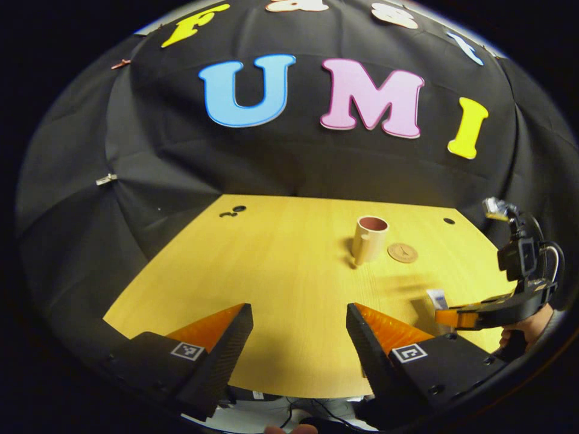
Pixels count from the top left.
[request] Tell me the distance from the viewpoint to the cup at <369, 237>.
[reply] I'd say 379 mm.
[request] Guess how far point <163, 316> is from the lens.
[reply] 278 mm from the camera.
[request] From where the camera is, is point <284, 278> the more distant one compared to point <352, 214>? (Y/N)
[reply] N
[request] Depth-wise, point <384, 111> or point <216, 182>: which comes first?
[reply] Point <384, 111> is closest.
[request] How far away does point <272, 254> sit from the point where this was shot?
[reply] About 483 mm from the camera.
